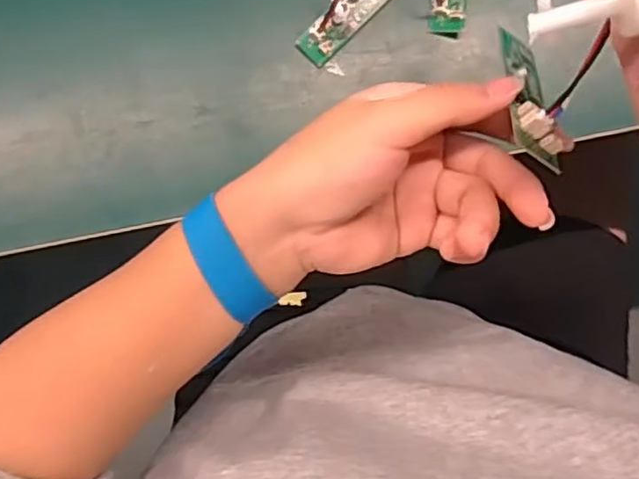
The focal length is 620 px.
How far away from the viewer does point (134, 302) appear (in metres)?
0.275

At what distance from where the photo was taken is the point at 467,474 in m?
0.286

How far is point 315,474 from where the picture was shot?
10.38 inches

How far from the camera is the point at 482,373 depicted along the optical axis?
37.9 centimetres

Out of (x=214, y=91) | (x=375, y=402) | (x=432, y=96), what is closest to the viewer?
(x=432, y=96)

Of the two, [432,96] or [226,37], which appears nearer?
[432,96]

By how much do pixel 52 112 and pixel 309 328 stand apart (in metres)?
0.226

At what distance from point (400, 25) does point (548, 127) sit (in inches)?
7.33

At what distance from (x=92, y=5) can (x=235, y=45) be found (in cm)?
10.4

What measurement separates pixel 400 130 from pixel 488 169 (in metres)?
0.048

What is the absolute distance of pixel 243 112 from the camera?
0.382 meters

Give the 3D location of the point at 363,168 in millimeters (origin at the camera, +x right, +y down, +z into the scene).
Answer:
(16, -27, 234)

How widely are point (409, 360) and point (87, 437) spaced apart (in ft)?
0.677

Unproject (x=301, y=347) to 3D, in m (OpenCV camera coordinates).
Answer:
(-0.014, 0.073, 0.432)

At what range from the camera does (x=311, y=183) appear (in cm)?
23.7

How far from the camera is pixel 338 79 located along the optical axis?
1.269 ft

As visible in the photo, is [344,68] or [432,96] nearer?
[432,96]

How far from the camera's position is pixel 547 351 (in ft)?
1.241

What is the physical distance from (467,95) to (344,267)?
8.3cm

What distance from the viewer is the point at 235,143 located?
378 millimetres

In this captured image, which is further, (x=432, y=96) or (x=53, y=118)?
(x=53, y=118)

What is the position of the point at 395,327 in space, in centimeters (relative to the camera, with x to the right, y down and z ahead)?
(4.9, 5.8, 43.2)

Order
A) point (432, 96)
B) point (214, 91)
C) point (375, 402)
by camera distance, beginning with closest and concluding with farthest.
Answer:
point (432, 96) → point (375, 402) → point (214, 91)
